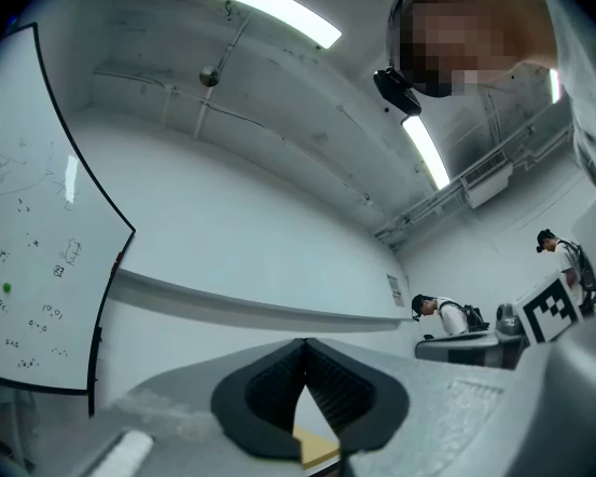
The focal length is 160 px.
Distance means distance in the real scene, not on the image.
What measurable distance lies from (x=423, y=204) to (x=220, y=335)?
11.006ft

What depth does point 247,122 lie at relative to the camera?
151.3 centimetres

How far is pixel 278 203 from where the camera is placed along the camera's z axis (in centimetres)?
171.0

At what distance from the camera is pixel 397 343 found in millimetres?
1890

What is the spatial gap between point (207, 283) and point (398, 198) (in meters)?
2.907

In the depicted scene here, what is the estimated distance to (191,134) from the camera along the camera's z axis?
58.80 inches

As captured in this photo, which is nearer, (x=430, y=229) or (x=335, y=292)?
(x=335, y=292)

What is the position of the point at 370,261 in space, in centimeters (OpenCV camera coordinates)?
(106.1, 32.9, 224.8)

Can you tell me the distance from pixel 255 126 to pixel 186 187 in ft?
2.902

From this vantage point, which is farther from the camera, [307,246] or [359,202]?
[359,202]

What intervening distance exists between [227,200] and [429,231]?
353.4 centimetres

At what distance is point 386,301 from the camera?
1.964 metres

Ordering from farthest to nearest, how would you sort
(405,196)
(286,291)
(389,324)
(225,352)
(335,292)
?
(405,196), (389,324), (335,292), (286,291), (225,352)

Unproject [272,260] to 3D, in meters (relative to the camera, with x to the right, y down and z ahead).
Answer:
(-0.203, 0.172, 1.251)

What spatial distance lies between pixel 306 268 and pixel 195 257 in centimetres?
89.5

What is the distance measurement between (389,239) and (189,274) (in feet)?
10.827

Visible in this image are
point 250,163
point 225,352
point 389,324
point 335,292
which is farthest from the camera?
point 389,324

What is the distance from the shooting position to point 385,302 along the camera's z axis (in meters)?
1.936

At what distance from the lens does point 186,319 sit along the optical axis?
31.88 inches

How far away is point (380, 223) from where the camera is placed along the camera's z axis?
269.4 cm

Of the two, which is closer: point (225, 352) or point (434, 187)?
point (225, 352)

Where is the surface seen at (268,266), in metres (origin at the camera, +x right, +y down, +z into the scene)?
(-0.221, 0.207, 1.205)

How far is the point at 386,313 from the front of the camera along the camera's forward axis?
1.821m
